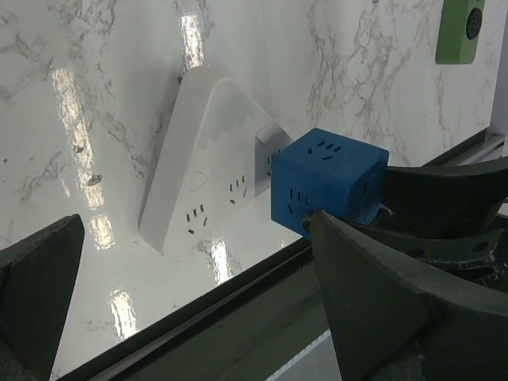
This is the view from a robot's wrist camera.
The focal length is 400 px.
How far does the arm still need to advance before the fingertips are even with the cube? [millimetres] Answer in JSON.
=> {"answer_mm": 81}
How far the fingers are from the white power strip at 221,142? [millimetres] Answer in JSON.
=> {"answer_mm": 132}
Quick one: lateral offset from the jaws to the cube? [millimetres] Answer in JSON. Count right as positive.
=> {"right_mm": 86}
